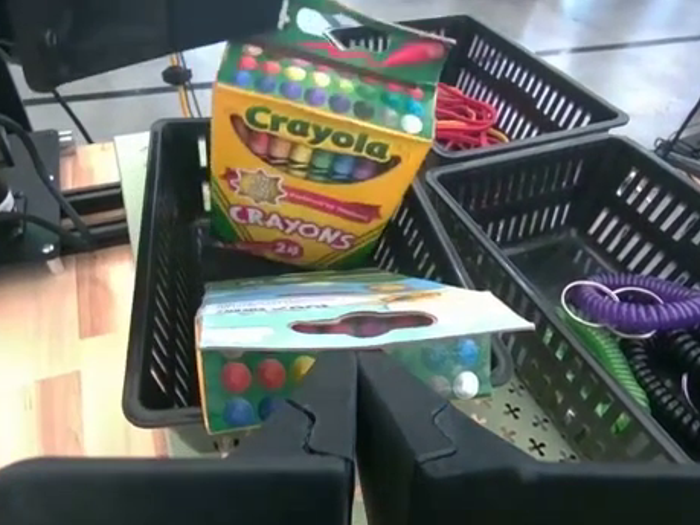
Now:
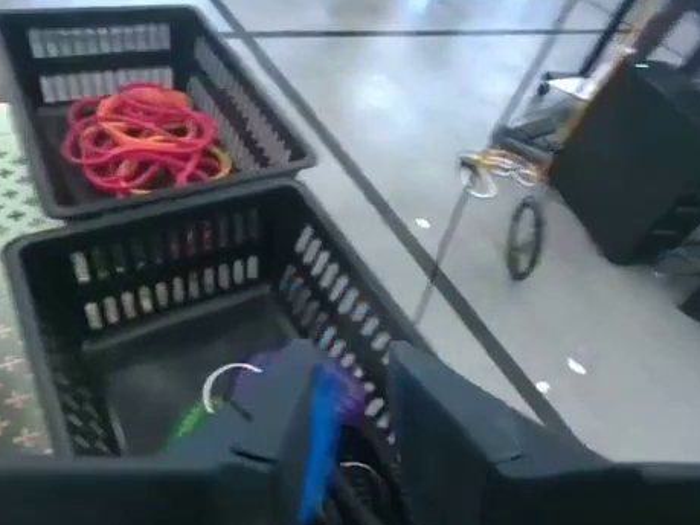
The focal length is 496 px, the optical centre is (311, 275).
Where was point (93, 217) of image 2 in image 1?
[473, 159]
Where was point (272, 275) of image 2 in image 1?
[580, 221]
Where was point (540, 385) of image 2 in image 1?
out of view
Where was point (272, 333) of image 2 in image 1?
[587, 267]
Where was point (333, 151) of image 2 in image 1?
hidden
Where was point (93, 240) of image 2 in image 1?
[475, 176]
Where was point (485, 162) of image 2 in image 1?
hidden
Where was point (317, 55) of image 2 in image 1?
hidden
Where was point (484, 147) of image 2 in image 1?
hidden
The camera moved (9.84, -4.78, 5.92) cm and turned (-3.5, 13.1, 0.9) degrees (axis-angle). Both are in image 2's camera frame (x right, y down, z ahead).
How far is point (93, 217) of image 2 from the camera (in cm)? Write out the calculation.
Match in image 1: (473, 159)
Lens distortion: small
With the camera's turn undone = (473, 159) rotated by (3.5, -13.1, -0.9) degrees = (354, 131)
Disparity in x = 354 - 93 = 261 px
Pixels from centre = 354 - 311 = 43 px
Depth = (focal length * move right - pixels from centre * move ahead) / disparity = (496 * 9.84 - 43 * 5.92) / 261 = (4880.64 - 254.56) / 261 = 4626.08 / 261 = 17.7 cm
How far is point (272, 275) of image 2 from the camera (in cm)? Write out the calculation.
Match in image 1: (580, 221)
Lens distortion: small
With the camera's turn undone = (580, 221) rotated by (3.5, -13.1, -0.9) degrees = (448, 193)
Disparity in x = 448 - 272 = 176 px
Pixels from centre = 448 - 311 = 137 px
Depth = (focal length * move right - pixels from centre * move ahead) / disparity = (496 * 9.84 - 137 * 5.92) / 176 = (4880.64 - 811.04) / 176 = 4069.6 / 176 = 23.1 cm
